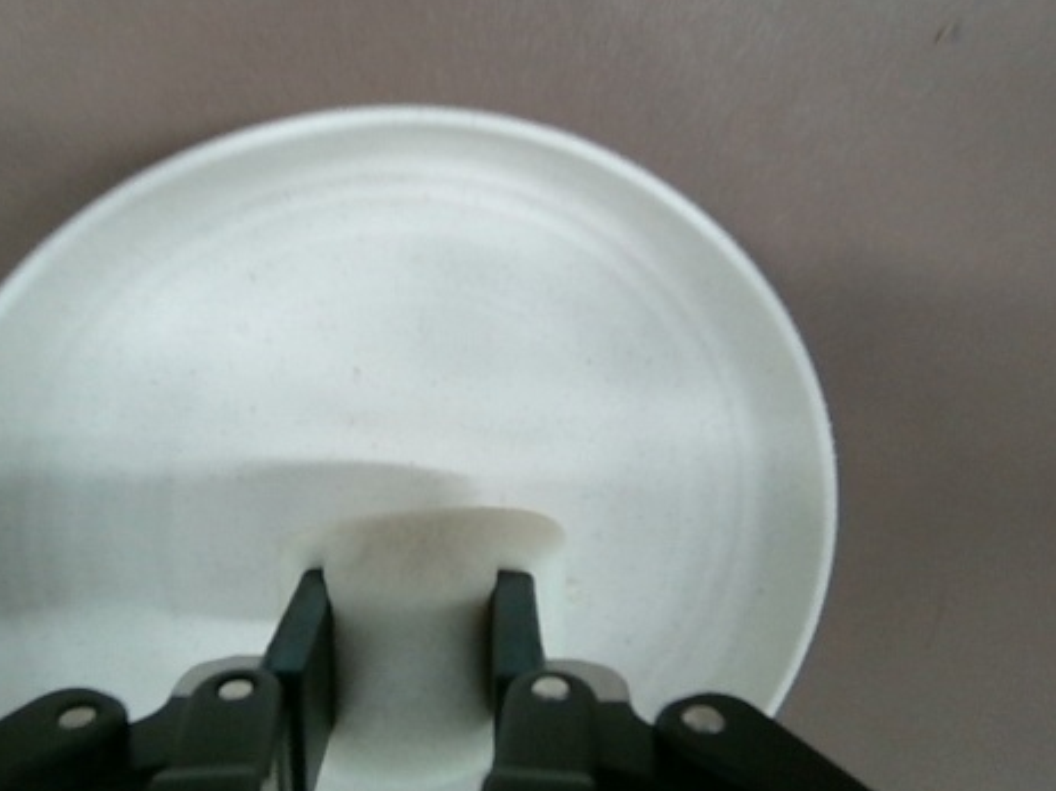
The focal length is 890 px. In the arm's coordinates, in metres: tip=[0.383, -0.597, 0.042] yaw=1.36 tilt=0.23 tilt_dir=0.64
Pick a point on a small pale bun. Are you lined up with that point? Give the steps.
Small pale bun: pixel (413, 616)
Spot straight below the gripper: (414, 658)
Gap right in the picture ≈ 0.000 m
Gap up in the picture ≈ 0.014 m
Picture right, in the arm's axes = (cos(yaw), sin(yaw)) = (cos(1.36), sin(1.36)) = (0.209, 0.978)
Picture up, in the arm's axes = (-sin(yaw), cos(yaw)) = (-0.978, 0.209)
Move = gap right * picture right + gap up * picture up = 0.000 * (0.209, 0.978) + 0.014 * (-0.978, 0.209) = (-0.014, 0.003) m
Target = tip + move = (0.383, -0.597) + (-0.014, 0.003) = (0.369, -0.594) m
Length of the move = sqrt((-0.014)^2 + 0.003^2) = 0.014 m
Lined up (within 0.02 m)? 0.014 < 0.02, so yes
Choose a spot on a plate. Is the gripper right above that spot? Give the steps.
Plate: pixel (372, 315)
Spot straight below the gripper: (414, 658)
Gap right in the picture ≈ -0.002 m
Gap up in the picture ≈ 0.057 m
Picture right, in the arm's axes = (cos(yaw), sin(yaw)) = (cos(1.36), sin(1.36)) = (0.209, 0.978)
Picture up, in the arm's axes = (-sin(yaw), cos(yaw)) = (-0.978, 0.209)
Move = gap right * picture right + gap up * picture up = -0.002 * (0.209, 0.978) + 0.057 * (-0.978, 0.209) = (-0.056, 0.010) m
Target = tip + move = (0.383, -0.597) + (-0.056, 0.010) = (0.327, -0.587) m
Length of the move = sqrt((-0.056)^2 + 0.010^2) = 0.057 m
Lined up (within 0.02 m)? 0.057 >= 0.02, so no
